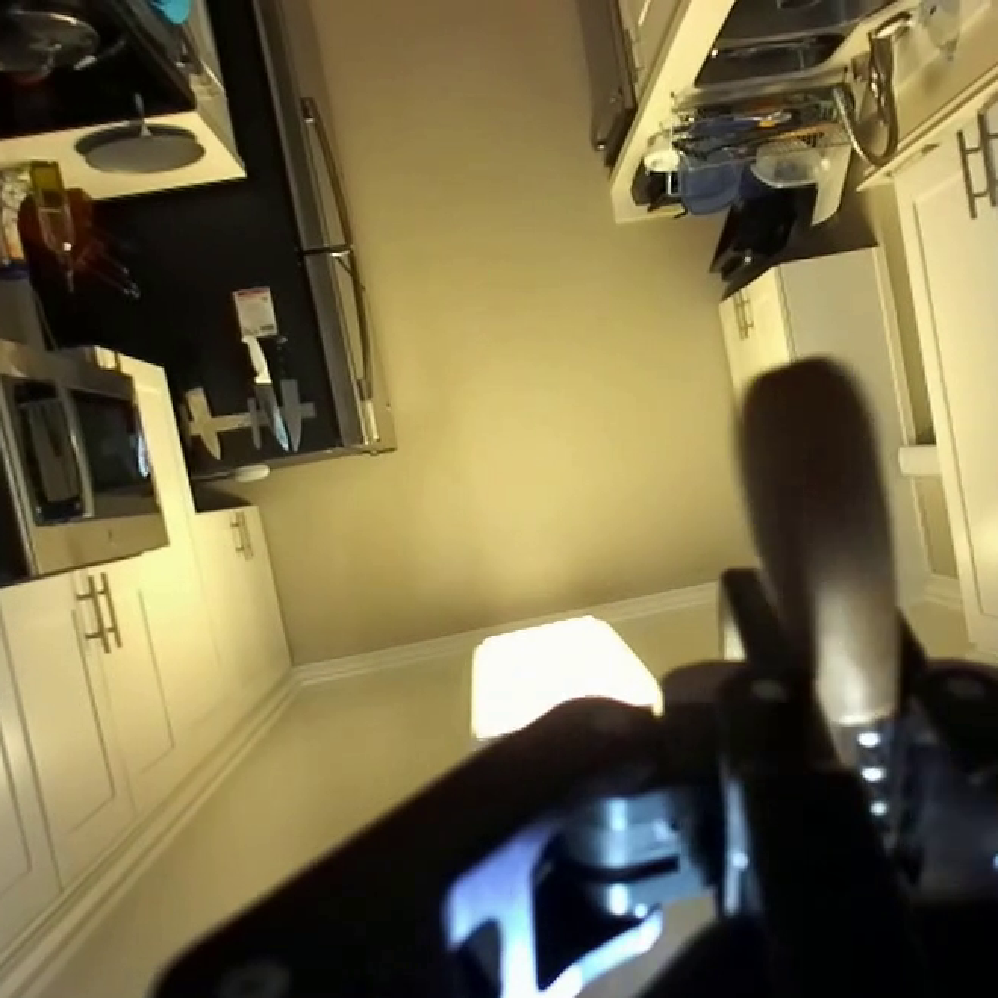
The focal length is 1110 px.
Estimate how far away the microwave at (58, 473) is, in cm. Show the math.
True size ≈ 39.9 cm
Opposite edges: (32, 348), (79, 567)
Size in pixels = sqrt((79 - 32)^2 + (567 - 348)^2) = 224 px
Distance from the camera = focal length * true size / size in pixels = 1110 * 39.9 / 224 = 197.7 cm
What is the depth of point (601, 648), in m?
3.421
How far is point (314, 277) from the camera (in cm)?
311.2
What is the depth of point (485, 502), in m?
3.938
